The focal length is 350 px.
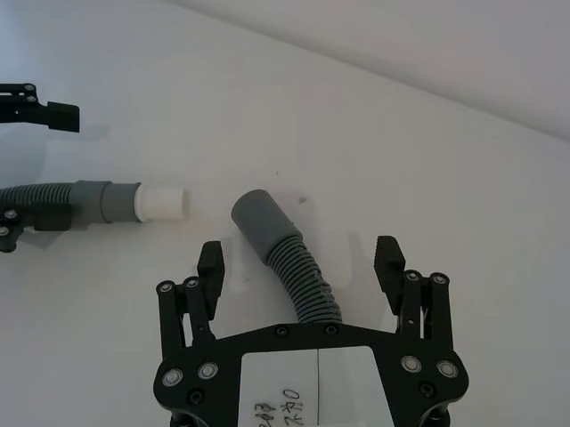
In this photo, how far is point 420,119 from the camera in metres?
0.254

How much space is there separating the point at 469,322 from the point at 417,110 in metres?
0.155

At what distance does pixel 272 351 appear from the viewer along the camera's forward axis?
0.355 feet

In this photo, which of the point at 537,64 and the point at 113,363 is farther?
the point at 537,64

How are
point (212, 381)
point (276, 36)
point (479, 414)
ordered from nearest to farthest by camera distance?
point (212, 381)
point (479, 414)
point (276, 36)

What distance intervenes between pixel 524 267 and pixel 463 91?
14.4 centimetres

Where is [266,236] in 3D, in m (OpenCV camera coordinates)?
(-0.010, 0.011, 0.172)

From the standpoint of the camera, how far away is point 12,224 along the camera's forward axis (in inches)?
6.60

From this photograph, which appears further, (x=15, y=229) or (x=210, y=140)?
(x=210, y=140)

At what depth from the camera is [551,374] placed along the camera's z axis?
6.54 inches

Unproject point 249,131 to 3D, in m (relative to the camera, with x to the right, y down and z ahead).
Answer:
(-0.026, -0.058, 0.247)

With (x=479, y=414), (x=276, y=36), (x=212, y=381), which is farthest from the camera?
(x=276, y=36)

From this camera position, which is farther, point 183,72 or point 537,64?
point 183,72

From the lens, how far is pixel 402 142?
0.242 metres

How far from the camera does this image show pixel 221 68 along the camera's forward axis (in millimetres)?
283

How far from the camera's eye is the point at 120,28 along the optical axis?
31.2 cm

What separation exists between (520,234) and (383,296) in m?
0.095

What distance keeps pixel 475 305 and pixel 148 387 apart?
16.9 cm

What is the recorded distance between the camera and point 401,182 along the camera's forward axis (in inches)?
8.83

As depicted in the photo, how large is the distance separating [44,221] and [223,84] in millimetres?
159

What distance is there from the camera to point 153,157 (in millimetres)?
234

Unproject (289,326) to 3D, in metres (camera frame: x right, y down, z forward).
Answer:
(0.001, 0.038, 0.116)
